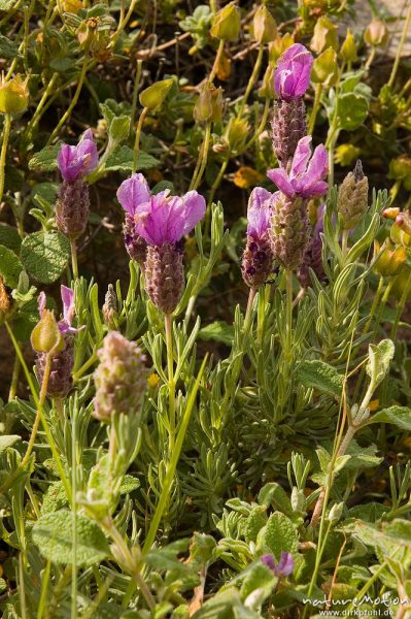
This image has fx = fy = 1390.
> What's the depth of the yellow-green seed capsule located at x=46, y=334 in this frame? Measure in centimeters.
43.7
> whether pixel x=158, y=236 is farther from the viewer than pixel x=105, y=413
Yep.
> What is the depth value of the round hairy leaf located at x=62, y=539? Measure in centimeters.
41.0
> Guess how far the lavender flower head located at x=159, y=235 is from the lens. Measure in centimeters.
45.8
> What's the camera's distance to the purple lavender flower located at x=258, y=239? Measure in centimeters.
49.3
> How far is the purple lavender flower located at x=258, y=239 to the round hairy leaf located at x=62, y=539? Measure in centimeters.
13.8
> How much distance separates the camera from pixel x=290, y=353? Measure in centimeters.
50.9
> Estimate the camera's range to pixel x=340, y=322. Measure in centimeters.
51.8
